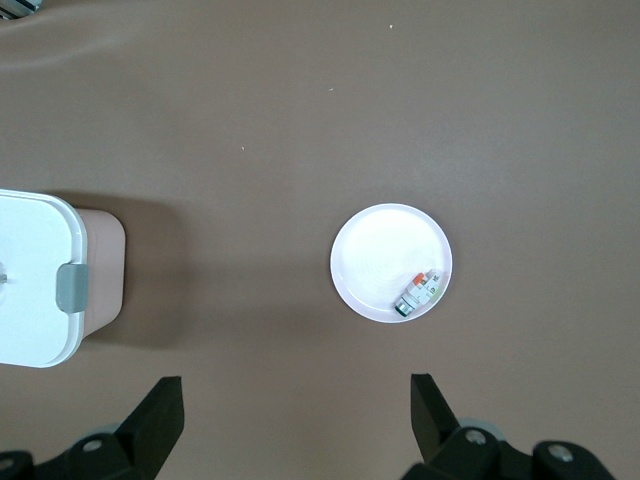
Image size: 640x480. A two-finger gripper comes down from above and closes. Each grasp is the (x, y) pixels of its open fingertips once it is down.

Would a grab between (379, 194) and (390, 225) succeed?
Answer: Yes

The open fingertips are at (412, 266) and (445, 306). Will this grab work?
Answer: Yes

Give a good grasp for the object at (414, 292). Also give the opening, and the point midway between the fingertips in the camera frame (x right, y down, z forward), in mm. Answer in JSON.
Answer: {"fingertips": [[330, 287], [351, 278]], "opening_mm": 38, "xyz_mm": [29, 66, 618]}

